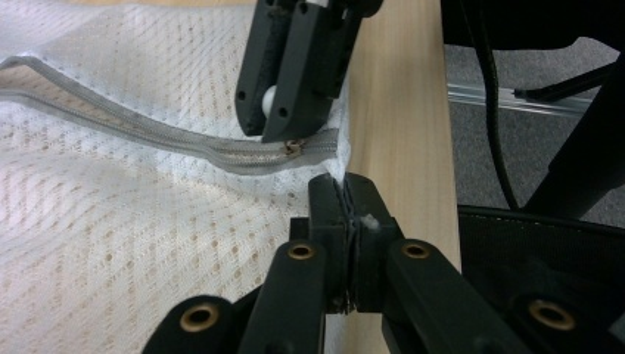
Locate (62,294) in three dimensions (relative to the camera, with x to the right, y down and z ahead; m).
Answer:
(-0.080, 0.037, 0.101)

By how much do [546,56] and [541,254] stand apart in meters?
1.106

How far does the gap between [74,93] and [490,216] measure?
0.287 meters

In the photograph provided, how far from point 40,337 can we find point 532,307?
126 mm

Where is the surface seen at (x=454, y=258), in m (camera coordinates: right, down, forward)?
(0.046, 0.027, 0.104)

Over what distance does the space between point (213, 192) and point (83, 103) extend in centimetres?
7.7

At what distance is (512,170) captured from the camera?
0.857m

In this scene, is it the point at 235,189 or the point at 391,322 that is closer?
the point at 391,322

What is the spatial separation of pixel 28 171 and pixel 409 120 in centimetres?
15.9

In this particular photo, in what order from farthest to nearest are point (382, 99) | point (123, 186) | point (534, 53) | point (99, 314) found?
point (534, 53), point (382, 99), point (123, 186), point (99, 314)

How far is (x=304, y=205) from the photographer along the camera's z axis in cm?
10.8

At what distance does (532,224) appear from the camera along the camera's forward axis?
10.06 inches

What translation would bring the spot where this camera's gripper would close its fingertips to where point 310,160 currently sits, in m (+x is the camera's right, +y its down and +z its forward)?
(-0.010, -0.014, 0.006)

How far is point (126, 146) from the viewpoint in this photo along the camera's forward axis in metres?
0.135

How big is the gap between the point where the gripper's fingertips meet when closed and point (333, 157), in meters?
0.015

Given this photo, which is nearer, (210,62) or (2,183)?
(2,183)

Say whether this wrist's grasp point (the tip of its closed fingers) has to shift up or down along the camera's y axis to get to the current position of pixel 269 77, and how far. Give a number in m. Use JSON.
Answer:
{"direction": "up", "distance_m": 0.041}

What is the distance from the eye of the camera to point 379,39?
0.586 feet

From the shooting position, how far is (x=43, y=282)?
0.103m

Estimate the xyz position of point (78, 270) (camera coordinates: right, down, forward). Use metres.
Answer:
(-0.078, 0.031, 0.106)

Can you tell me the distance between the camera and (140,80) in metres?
0.153

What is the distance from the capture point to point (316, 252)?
6.7 centimetres

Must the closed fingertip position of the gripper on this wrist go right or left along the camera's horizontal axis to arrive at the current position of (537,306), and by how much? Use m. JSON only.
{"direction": "right", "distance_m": 0.028}

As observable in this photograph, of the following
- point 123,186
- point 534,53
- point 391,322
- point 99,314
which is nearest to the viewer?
point 391,322

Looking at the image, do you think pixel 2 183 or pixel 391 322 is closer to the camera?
pixel 391 322

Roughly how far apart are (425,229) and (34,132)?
16.6 cm

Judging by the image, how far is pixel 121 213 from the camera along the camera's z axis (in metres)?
0.117
